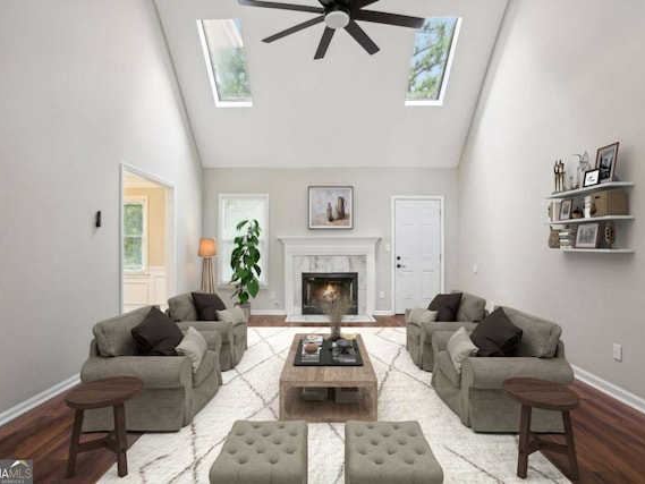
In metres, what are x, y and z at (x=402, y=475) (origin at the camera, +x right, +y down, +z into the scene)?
(0.35, 1.01, 1.59)

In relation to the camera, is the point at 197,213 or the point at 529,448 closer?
the point at 529,448

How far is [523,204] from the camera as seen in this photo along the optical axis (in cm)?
464

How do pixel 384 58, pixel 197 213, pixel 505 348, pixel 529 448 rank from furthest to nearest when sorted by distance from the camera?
pixel 197 213
pixel 384 58
pixel 505 348
pixel 529 448

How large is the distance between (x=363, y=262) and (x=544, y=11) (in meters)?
4.34

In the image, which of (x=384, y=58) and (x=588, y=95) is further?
(x=384, y=58)

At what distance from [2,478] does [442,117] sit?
659 centimetres

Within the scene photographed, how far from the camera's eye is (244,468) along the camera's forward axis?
160cm

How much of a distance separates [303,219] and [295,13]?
3285mm

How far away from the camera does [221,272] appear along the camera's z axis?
6.91 m

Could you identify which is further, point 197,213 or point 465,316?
point 197,213

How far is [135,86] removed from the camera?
4.46 meters

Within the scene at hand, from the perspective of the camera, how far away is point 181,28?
5089 millimetres

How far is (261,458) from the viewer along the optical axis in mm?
1673

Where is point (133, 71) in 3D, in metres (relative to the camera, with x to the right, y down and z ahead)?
(-2.27, -2.04, 4.40)

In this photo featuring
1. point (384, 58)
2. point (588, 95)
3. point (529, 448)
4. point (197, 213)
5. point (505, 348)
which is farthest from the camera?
point (197, 213)

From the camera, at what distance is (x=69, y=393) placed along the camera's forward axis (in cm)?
211

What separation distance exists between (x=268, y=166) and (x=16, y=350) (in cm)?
482

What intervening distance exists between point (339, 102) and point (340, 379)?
458 cm

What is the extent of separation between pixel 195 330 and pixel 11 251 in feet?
4.98

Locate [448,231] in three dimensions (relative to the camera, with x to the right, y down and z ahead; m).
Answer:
(2.38, -0.19, 6.91)

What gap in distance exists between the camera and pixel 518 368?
253 centimetres

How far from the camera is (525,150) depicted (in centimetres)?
461
